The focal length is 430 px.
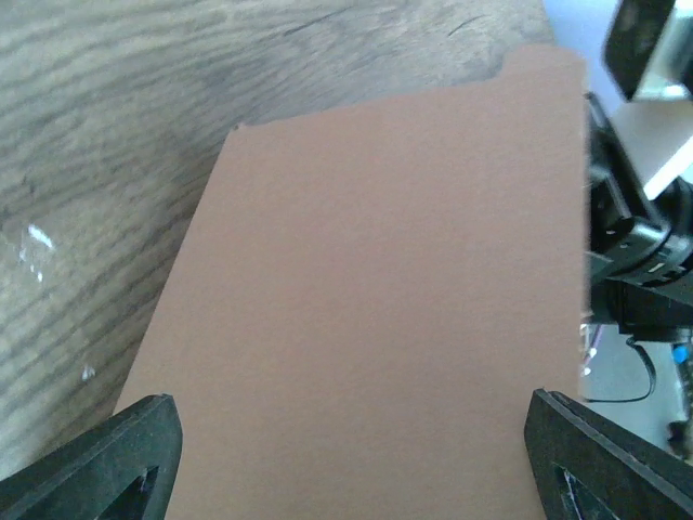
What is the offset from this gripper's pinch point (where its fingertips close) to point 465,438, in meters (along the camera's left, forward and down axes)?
(-0.028, 0.010, 0.009)

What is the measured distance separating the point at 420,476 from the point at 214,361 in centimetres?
8.1

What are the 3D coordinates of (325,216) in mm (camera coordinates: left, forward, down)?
(9, 155, -17)

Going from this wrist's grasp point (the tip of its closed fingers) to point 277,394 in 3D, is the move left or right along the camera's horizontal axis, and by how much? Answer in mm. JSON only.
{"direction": "left", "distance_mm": 24}

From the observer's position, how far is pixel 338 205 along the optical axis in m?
0.155

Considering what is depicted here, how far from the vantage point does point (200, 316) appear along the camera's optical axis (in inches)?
6.37

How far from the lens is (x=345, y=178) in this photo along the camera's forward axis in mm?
160

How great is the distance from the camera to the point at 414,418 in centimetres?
11.2

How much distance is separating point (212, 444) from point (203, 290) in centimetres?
5.9

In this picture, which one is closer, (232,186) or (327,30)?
(232,186)

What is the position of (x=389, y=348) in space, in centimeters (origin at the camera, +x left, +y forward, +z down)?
(-1.1, 12.0, 2.4)

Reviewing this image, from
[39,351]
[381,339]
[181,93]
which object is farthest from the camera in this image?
[181,93]

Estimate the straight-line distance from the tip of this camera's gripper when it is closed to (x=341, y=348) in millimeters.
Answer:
34

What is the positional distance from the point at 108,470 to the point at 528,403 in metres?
0.088

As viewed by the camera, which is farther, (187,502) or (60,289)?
(60,289)

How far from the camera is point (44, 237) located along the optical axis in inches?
7.26

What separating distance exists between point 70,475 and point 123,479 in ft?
0.048

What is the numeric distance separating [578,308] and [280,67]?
23.9 centimetres

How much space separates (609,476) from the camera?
66mm

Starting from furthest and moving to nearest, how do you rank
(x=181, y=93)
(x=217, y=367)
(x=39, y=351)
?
(x=181, y=93)
(x=39, y=351)
(x=217, y=367)

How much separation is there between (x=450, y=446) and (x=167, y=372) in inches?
4.23

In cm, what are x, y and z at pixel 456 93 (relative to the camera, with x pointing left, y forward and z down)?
(-4.0, 15.8, -6.4)

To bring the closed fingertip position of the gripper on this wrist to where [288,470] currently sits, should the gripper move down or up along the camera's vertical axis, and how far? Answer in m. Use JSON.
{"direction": "down", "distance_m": 0.025}

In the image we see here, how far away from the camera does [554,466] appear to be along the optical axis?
0.084 meters

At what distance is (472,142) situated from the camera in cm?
14.3

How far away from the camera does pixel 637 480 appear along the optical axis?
60 mm

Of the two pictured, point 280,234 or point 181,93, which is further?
point 181,93
